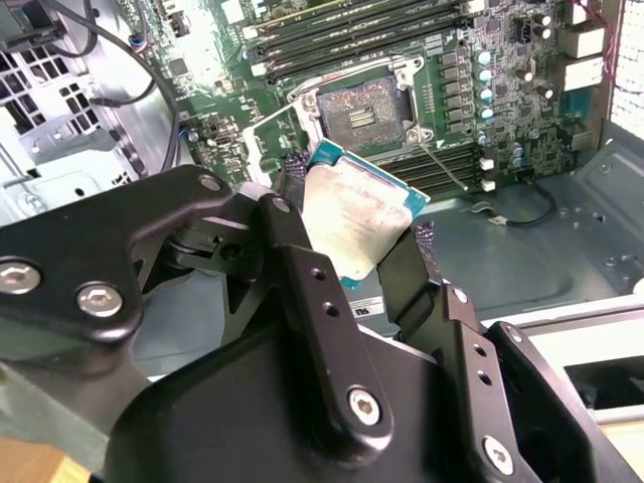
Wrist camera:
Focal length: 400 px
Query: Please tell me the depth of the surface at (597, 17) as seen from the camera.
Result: Approximately 250 millimeters
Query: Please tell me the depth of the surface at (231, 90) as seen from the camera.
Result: Approximately 300 millimeters
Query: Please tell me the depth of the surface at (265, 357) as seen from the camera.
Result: Approximately 70 millimeters
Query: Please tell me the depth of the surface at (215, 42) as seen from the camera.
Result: Approximately 281 millimeters
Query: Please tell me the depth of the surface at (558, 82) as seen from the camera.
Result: Approximately 273 millimeters
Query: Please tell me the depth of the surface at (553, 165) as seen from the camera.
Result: Approximately 328 millimeters
